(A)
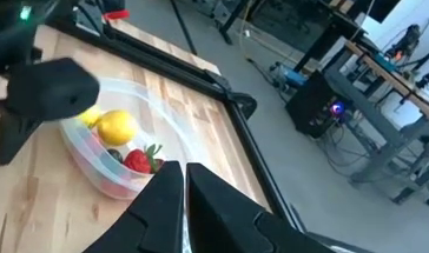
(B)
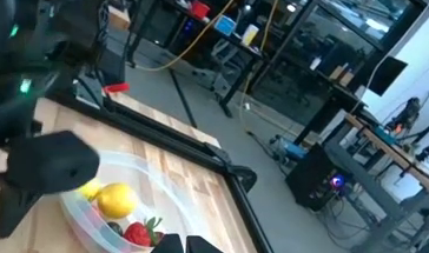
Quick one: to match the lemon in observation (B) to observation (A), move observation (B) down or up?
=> up
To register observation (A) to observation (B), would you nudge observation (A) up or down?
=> down
